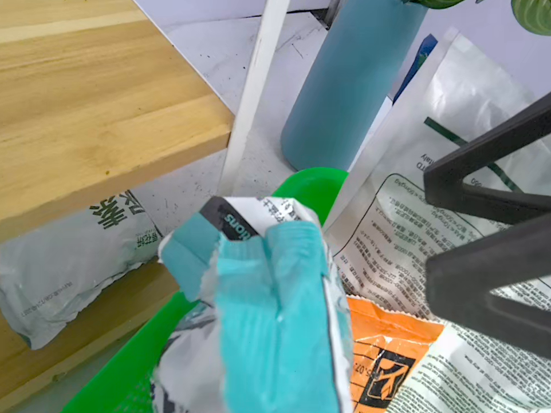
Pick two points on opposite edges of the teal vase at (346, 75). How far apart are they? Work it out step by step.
True size ≈ 8.2 cm
Endpoints: (315, 60), (386, 94)
Apparent size = √((386 - 315)² + (94 - 60)²) = 79 px
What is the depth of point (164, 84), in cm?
19.2
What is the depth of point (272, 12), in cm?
15.8
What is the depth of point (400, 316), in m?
0.217
